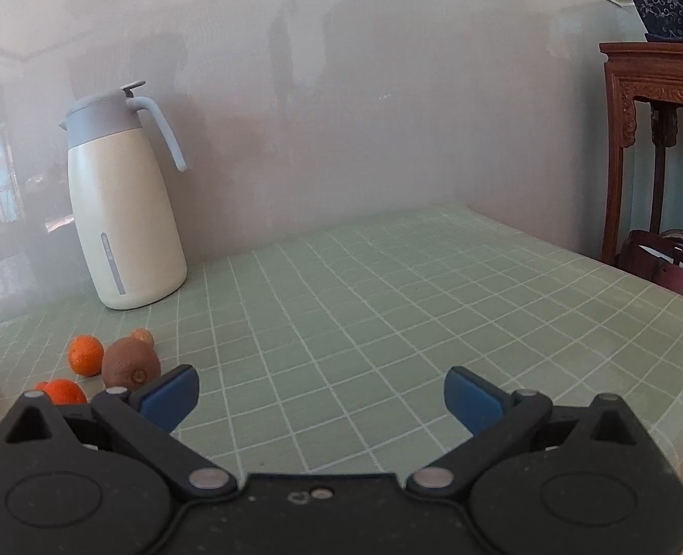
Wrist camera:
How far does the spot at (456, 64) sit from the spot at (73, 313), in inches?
28.3 inches.

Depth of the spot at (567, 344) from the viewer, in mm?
250 millimetres.

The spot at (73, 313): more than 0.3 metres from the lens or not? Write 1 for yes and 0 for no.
1

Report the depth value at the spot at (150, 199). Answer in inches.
15.4 inches.

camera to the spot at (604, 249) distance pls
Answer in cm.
70.5 centimetres.

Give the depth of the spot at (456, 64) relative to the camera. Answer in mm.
573 millimetres.

